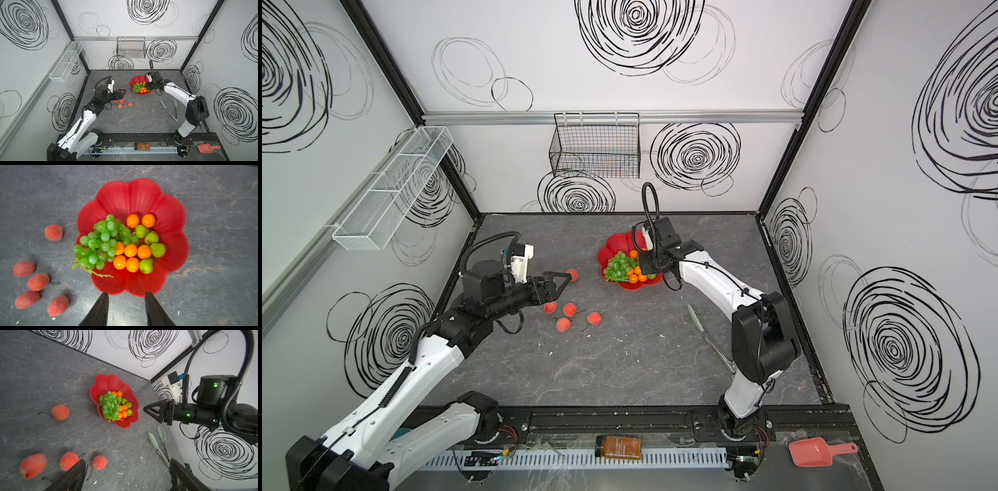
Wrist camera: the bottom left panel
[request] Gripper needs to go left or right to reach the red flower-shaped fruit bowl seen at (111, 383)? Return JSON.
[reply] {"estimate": "left"}
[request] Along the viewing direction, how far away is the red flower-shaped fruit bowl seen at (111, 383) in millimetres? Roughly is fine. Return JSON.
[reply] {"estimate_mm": 450}
